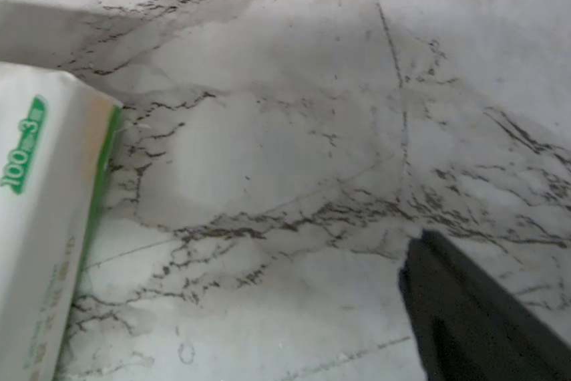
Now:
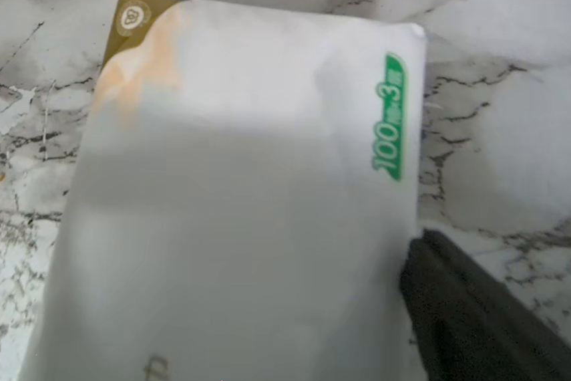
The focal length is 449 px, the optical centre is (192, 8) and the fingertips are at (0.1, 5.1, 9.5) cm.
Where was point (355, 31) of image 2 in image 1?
[23, 77]
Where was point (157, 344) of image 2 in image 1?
out of view
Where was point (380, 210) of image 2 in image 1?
out of view
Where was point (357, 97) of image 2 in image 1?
[4, 131]
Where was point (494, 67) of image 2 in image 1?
[193, 93]
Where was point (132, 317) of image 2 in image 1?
out of view
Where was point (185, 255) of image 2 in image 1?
out of view
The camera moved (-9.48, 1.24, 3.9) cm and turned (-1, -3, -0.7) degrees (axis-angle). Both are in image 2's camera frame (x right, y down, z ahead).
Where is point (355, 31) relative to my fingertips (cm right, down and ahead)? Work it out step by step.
Same point in image 1: (23, 77)
Lens distortion: small
With the camera's turn undone = (23, 77) rotated by (1, 3, 0.7) degrees = (49, 66)
Shift in x = 49 - 355 = -306 px
Pixels from centre = 49 - 192 = -143 px
Depth = (focal length × move right - pixels from centre × move ahead) / shift = (449 × (-9.48) - (-143) × 3.9) / (-306) = (-4256.52 - (-557.7)) / (-306) = -3698.82 / (-306) = 12.1 cm
Right of the camera = (x - centre x) × depth / focal length = (355 - 192) × 12.1 / 449 = 4.4 cm
Down from the camera = (y - centre y) × depth / focal length = (31 - 8) × 12.1 / 449 = 0.6 cm
From the fingertips = (right, down, depth) - fingertips = (4.4, 0.6, 12.1) - (0.1, 5.1, 9.5) = (4.3, -4.5, 2.6) cm
Is that point where the fingertips would close? no
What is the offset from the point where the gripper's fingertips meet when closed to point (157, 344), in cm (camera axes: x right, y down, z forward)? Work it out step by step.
Same point in image 1: out of view, so can't triangulate
Estimated depth ≈ 9.7 cm
Right of the camera ≈ -0.8 cm
Down from the camera ≈ 6.8 cm
From the fingertips = (right, down, depth) - fingertips = (-0.8, 6.8, 9.7) - (0.1, 5.1, 9.5) = (-0.9, 1.7, 0.2) cm
Is that point where the fingertips would close? maybe
